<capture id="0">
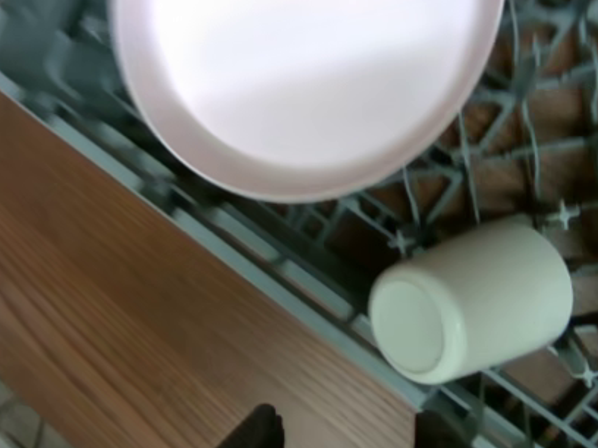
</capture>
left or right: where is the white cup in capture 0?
right
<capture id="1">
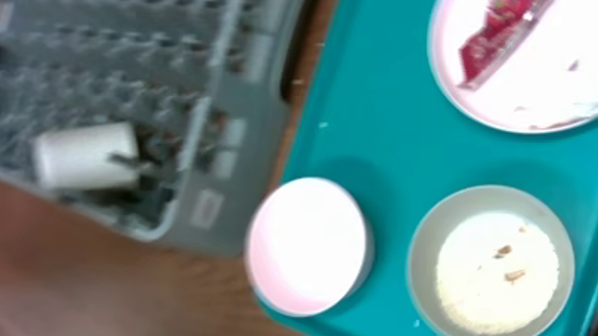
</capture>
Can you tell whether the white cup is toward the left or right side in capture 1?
left
